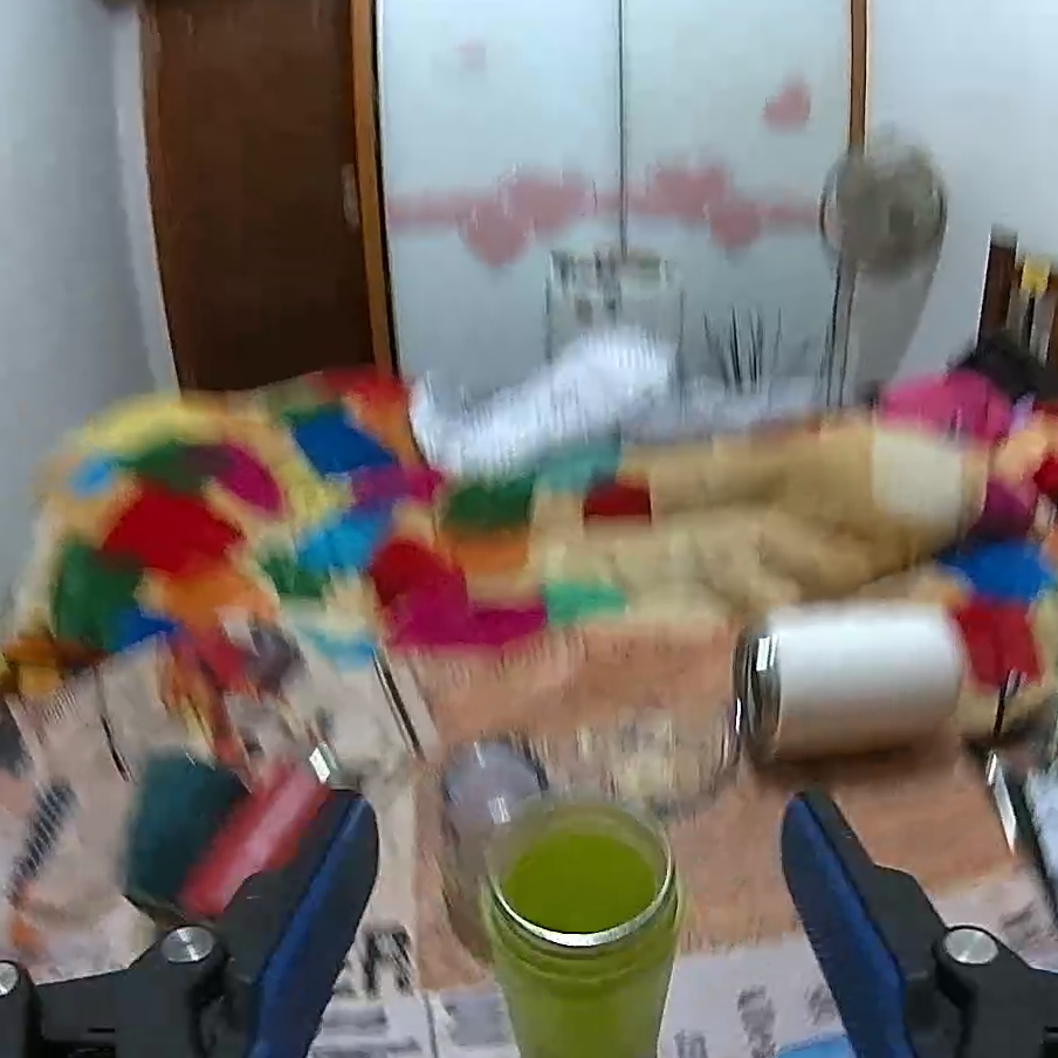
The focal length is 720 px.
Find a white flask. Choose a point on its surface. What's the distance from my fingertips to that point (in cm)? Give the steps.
Where the fingertips would meet: pixel (579, 807), depth ≈ 13.1 cm
White flask: pixel (856, 685), depth ≈ 40.7 cm
Forward = object depth - fingertip depth = 40.7 - 13.1 = 27.6 cm
Right of the fingertips ≈ 16.5 cm
Down from the fingertips ≈ 0.5 cm
Distance = √(forward² + right² + down²) = √(27.6² + 16.5² + 0.5²) = 32.2 cm
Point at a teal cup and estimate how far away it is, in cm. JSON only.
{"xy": [177, 813], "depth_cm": 34.4}
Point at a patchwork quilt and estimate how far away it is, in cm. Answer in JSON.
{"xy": [347, 521], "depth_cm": 88.4}
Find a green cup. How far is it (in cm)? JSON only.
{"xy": [583, 966], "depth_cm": 18.5}
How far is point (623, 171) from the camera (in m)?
1.856
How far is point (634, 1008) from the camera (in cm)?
20.9
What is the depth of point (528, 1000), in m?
0.205
